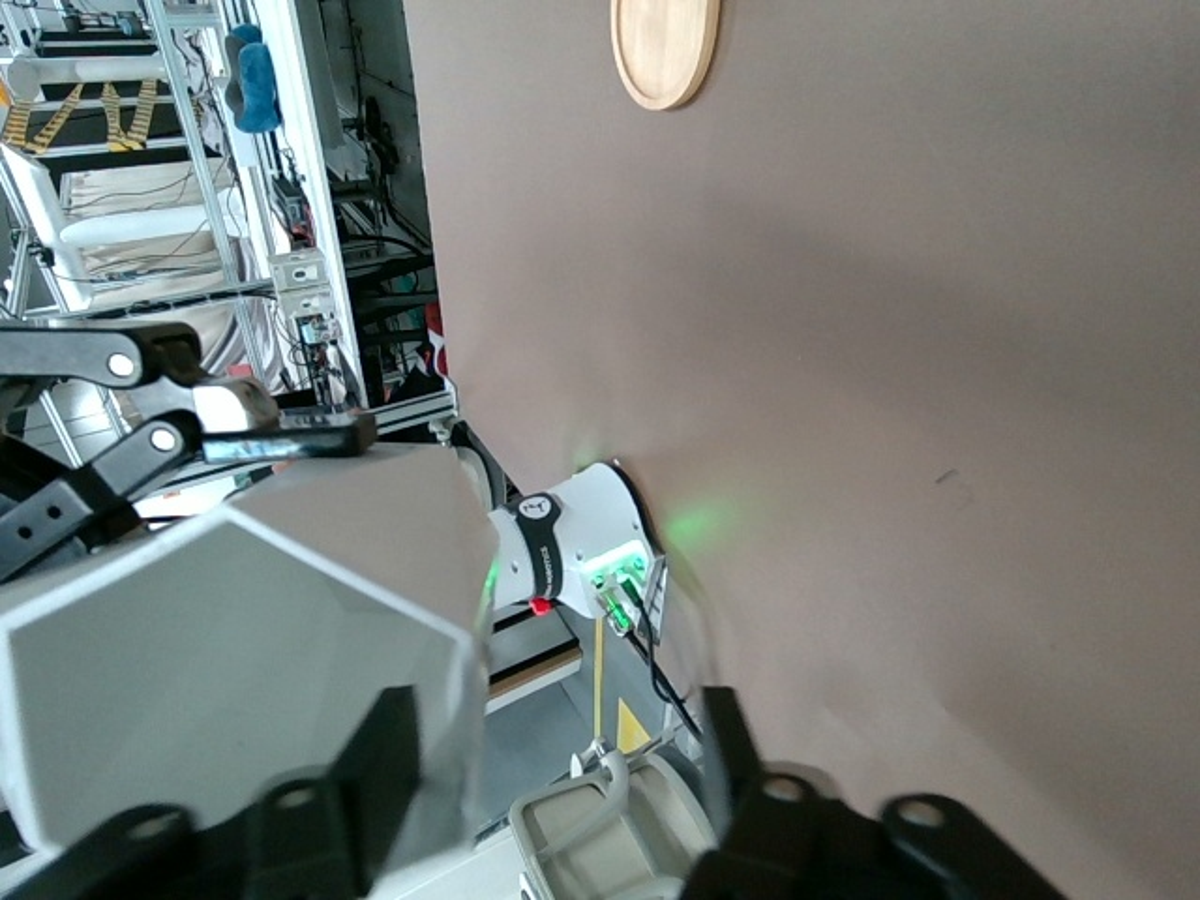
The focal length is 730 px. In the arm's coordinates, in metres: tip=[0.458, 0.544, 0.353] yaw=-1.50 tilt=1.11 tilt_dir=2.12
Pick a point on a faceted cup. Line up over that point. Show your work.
Faceted cup: at (246, 657)
Going straight down, the gripper lands at: (557, 717)
Offset right in the picture ~ -0.051 m
Offset up in the picture ~ 0.004 m
Picture right, in the arm's axes = (cos(yaw), sin(yaw)) = (cos(-1.50), sin(-1.50)) = (0.071, -0.997)
Picture up, in the arm's axes = (-sin(yaw), cos(yaw)) = (0.997, 0.071)
Move = offset right * picture right + offset up * picture up = -0.051 * (0.071, -0.997) + 0.004 * (0.997, 0.071) = (0.000, 0.051) m
Goal = tip + move = (0.458, 0.544) + (0.000, 0.051) = (0.458, 0.595) m
Distance to move = sqrt(0.000**2 + 0.051**2) = 0.051 m
Lined up to begin with (within 0.02 m)? 0.051 >= 0.02, so no
